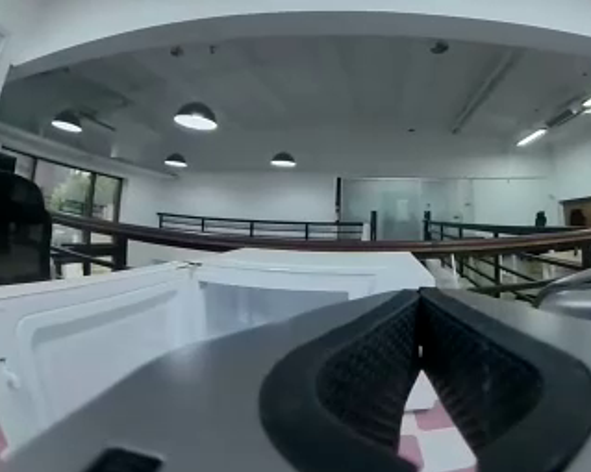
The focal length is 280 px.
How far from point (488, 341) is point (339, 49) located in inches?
144.43

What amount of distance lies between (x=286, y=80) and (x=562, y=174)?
549.6 centimetres

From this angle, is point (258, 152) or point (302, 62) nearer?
point (302, 62)

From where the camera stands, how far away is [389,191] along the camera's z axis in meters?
5.059

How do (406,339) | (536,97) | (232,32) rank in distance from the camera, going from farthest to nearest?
1. (536,97)
2. (232,32)
3. (406,339)

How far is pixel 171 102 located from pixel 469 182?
221.79 inches

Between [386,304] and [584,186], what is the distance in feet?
20.826

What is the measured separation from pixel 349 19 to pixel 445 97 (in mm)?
3315

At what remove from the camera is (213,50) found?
321.9 cm

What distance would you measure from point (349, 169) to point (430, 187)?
1.606 m

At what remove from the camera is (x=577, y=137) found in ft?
10.726

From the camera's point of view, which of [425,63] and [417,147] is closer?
[425,63]

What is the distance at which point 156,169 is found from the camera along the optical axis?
5.960 m

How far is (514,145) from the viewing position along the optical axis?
3.996m

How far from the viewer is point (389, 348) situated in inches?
3.66

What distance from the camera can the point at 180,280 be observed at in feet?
1.705

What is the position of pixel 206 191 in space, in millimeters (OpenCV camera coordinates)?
(-1820, -834, 5994)

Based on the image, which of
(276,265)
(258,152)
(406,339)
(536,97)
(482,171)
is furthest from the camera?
(258,152)

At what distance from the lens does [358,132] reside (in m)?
4.891

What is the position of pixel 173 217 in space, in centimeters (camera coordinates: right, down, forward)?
(-258.7, -30.1, 629.2)

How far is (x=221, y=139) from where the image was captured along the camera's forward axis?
5.786 metres

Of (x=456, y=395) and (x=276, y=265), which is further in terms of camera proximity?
(x=276, y=265)

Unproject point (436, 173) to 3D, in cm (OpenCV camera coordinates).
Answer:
(253.9, -108.7, 462.4)
